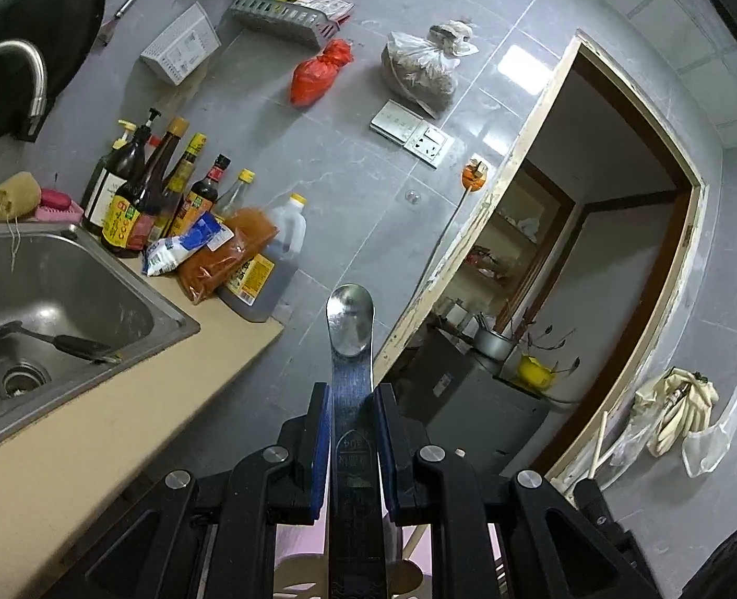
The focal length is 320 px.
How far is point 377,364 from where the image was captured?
0.704 meters

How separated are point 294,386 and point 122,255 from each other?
46.3 cm

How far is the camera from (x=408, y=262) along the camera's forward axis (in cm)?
66.6

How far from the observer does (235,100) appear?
0.601 m

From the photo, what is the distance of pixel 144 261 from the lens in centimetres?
47.2

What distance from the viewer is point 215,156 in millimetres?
620

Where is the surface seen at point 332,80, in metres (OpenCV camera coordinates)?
(-0.068, -0.461, 0.558)

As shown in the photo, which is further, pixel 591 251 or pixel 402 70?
pixel 591 251

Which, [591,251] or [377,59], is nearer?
[377,59]

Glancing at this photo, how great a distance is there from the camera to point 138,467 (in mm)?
180

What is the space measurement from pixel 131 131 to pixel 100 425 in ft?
1.992

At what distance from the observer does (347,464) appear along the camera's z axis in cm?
10.3

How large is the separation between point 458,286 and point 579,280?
2.612 ft

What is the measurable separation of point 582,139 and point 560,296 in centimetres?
110.7

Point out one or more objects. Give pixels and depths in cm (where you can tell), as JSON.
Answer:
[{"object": "sink", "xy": [60, 280]}, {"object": "dark utensil", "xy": [75, 347]}, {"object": "metal spoon", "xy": [349, 323], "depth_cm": 14.4}, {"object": "pale slotted holder", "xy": [300, 588]}]

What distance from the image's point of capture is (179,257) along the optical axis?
495 mm

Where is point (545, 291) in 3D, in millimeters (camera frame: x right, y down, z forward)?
(1088, -55, 1759)

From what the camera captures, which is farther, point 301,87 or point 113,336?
point 301,87
